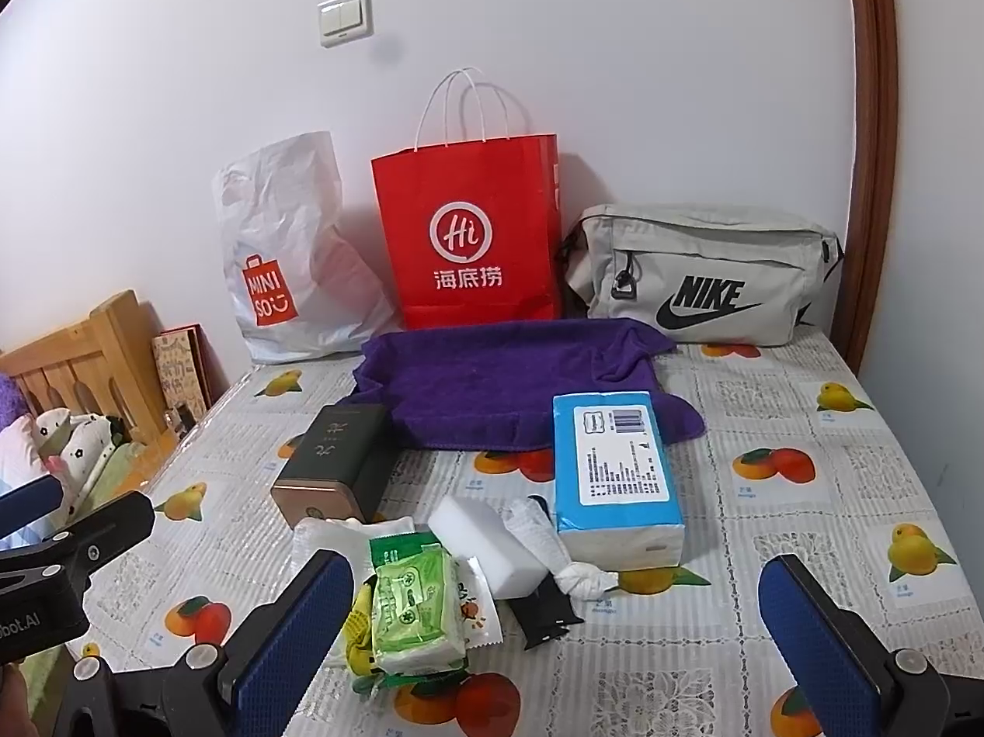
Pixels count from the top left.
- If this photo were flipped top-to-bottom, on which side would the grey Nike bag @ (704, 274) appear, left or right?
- Right.
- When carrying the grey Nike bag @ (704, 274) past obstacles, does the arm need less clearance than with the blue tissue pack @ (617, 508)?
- No.
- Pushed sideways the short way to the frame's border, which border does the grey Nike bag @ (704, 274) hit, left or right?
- Right.
